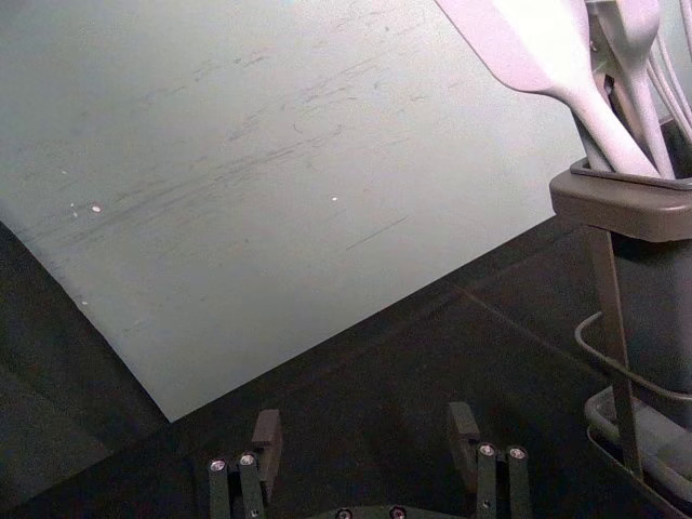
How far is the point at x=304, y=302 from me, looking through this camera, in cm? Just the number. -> 73.9
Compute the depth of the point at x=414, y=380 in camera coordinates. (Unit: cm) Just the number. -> 34.1
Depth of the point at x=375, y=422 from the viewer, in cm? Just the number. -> 32.0
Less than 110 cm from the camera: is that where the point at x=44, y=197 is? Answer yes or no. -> yes
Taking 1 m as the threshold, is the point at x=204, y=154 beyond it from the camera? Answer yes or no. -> no
